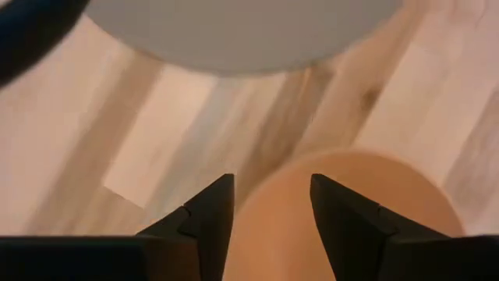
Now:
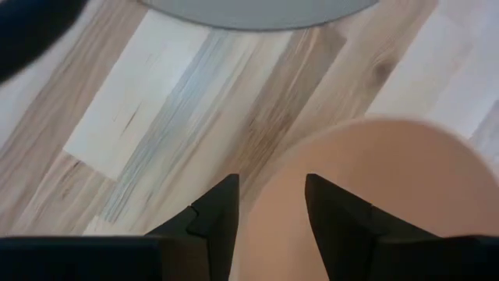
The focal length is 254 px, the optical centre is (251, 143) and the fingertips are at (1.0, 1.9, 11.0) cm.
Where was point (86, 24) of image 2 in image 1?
[115, 81]
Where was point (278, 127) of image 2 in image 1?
[282, 153]
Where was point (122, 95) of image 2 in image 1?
[148, 136]
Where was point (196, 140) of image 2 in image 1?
[211, 168]
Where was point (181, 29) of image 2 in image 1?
[192, 79]
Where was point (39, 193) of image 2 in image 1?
[82, 225]
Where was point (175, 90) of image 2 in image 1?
[190, 128]
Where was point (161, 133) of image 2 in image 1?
[182, 165]
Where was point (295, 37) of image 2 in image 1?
[290, 76]
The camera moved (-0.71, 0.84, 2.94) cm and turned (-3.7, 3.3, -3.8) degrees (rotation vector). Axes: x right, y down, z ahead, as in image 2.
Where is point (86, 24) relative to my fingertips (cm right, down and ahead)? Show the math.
Same point in image 1: (115, 81)
Lens distortion: small
Corrected for the turn = (115, 81) rotated by (3.7, -3.3, 3.8) degrees = (98, 51)
Parallax in y = 51 − 24 = 27 px
Pixels from centre = 51 − 143 = -92 px
Depth = (focal length × move down − pixels from centre × move ahead) ÷ parallax = (254 × 0.84 − (-92) × 2.94) ÷ 27 = (213.36 − (-270.48)) ÷ 27 = 483.84 ÷ 27 = 17.9 cm
Right of the camera ≈ -11.8 cm
Down from the camera ≈ -8.5 cm
From the fingertips = (right, down, depth) − fingertips = (-11.8, -8.5, 17.9) − (1.0, 1.9, 11.0) = (-12.8, -10.4, 6.9) cm
Between the fingers? no
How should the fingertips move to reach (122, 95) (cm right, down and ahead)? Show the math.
Same point in image 1: (148, 136)
Lens distortion: small
Corrected for the turn = (148, 136) rotated by (3.7, -3.3, 3.8) degrees = (131, 112)
Parallax in y = 112 − 95 = 17 px
Pixels from centre = 112 − 143 = -31 px
Depth = (focal length × move down − pixels from centre × move ahead) ÷ parallax = (254 × 0.84 − (-31) × 2.94) ÷ 17 = (213.36 − (-91.14)) ÷ 17 = 304.5 ÷ 17 = 17.9 cm
Right of the camera = (x − centre x) × depth ÷ focal length = (122 − 251) × 17.9 ÷ 254 = -9.1 cm
Down from the camera = (y − centre y) × depth ÷ focal length = (95 − 143) × 17.9 ÷ 254 = -3.4 cm
From the fingertips = (right, down, depth) − fingertips = (-9.1, -3.4, 17.9) − (1.0, 1.9, 11.0) = (-10.1, -5.3, 6.9) cm
Between the fingers? no
